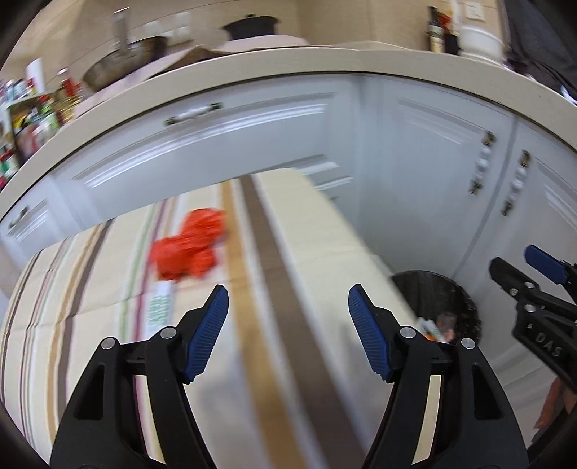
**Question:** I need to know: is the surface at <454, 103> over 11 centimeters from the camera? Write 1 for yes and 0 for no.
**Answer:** 1

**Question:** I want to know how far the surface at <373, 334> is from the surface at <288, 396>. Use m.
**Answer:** about 0.089 meters

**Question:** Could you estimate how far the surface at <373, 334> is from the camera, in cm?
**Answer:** about 8.0 centimeters

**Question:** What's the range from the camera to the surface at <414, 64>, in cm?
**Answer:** about 28.0 centimeters

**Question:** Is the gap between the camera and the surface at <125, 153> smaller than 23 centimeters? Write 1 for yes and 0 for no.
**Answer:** 0

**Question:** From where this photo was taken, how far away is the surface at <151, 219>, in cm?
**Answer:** about 31.1 centimeters

